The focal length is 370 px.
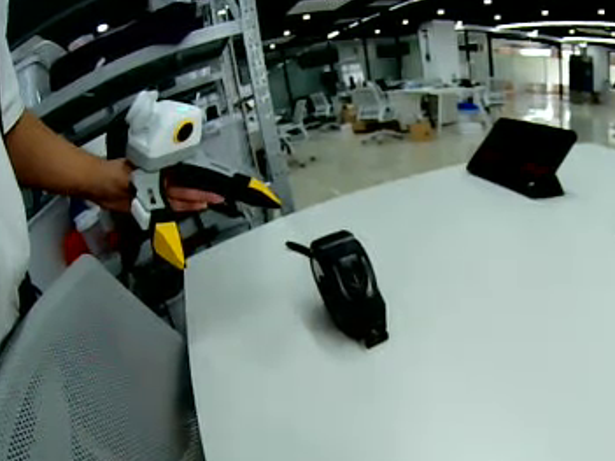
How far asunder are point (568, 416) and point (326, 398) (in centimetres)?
18.8

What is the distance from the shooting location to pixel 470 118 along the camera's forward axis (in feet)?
14.685

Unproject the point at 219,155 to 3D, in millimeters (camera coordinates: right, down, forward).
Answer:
(-321, -275, 1297)

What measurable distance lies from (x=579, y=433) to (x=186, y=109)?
0.446 m

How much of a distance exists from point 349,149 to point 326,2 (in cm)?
259.5

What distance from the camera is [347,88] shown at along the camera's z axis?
5728mm

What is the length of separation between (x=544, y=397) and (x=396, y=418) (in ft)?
0.370

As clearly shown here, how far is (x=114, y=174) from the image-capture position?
1.254 ft

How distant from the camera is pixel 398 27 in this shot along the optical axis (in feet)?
17.873

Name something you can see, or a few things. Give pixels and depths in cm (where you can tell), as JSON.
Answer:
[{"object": "mesh office chair", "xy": [76, 447]}, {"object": "tape measure", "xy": [347, 286], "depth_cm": 32.1}]

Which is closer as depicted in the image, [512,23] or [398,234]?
[398,234]

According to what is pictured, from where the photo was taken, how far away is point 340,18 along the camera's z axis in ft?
17.895

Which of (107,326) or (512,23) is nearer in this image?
(107,326)

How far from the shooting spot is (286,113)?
5812mm

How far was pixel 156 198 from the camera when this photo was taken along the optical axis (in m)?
0.344

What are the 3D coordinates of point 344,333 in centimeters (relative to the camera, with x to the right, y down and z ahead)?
(3.4, 9.8, 34.2)

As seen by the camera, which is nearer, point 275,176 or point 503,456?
point 503,456

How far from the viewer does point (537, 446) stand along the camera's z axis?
6.87 inches
